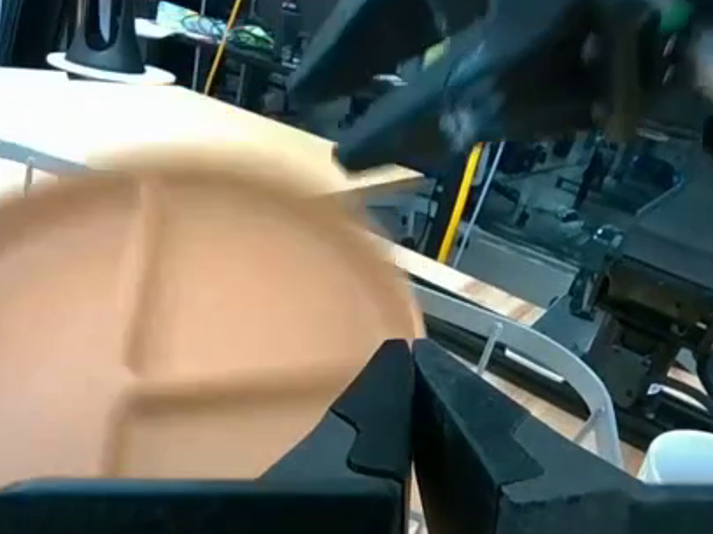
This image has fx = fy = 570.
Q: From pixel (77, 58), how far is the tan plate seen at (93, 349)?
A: Roughly 78.3in
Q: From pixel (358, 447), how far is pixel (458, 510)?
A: Roughly 0.8in
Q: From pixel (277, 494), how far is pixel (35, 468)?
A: Roughly 5.1in
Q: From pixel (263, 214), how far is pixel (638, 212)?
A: Roughly 13.4in
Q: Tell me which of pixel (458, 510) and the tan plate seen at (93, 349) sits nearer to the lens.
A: Pixel (458, 510)
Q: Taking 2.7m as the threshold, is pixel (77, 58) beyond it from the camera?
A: No
